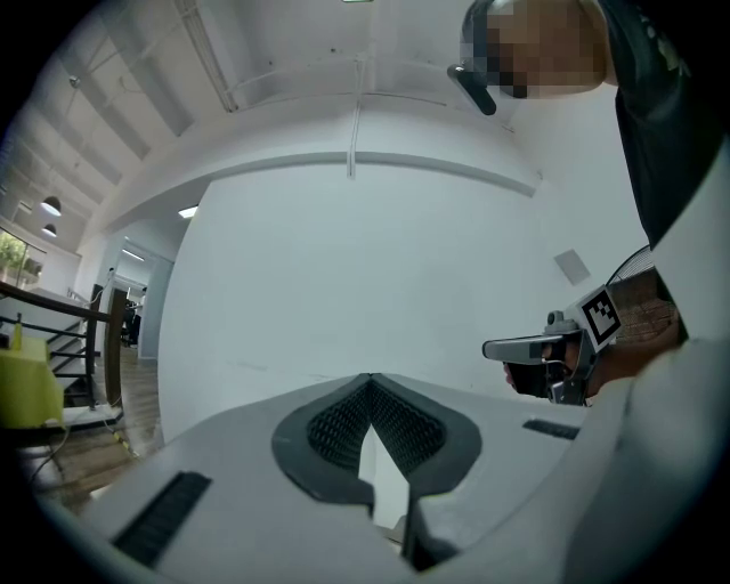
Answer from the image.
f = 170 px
Operator: I'd like the distance from the camera to point <299, 340>. Measure in cm.
Robot: It's about 61.4 cm away.
Operator: Between point <333, 324> and point <435, 179>, which is at greater depth?
Robot: That's point <435, 179>.
Operator: How much deeper does point <443, 250> sit in the image than point <310, 361>, in cm?
Robot: Just about 12.4 cm.
Operator: point <514, 284> further than 53 cm from cam
True or false?
Robot: True.
Operator: Tell me the distance from the viewpoint to point <483, 284>. Measure in cm.
Robot: I'd say 68.5 cm.
Operator: Now find how far point <443, 250> is from point <299, 340>. Measure in cm.
Robot: Close to 70.8 cm.
Operator: How far is point <435, 179> located from point <483, 284>, in cm?
Robot: The distance is about 62.9 cm.
